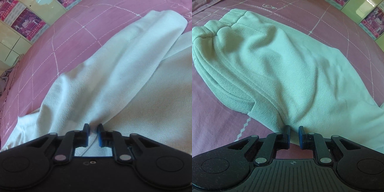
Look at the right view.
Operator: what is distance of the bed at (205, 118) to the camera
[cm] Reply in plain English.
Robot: The camera sees the bed at (205, 118) at a depth of 11.4cm.
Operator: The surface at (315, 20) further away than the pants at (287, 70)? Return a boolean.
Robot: True
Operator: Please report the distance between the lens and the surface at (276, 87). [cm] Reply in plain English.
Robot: The distance from the camera to the surface at (276, 87) is 16.2cm.
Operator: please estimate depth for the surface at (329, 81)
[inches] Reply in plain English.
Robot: Along the camera's viewing axis, the surface at (329, 81) is 8.2in out.
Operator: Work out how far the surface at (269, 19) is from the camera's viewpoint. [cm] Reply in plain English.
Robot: Seen from the camera, the surface at (269, 19) lies at a depth of 23.2cm.
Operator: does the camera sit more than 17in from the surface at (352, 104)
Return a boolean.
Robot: False
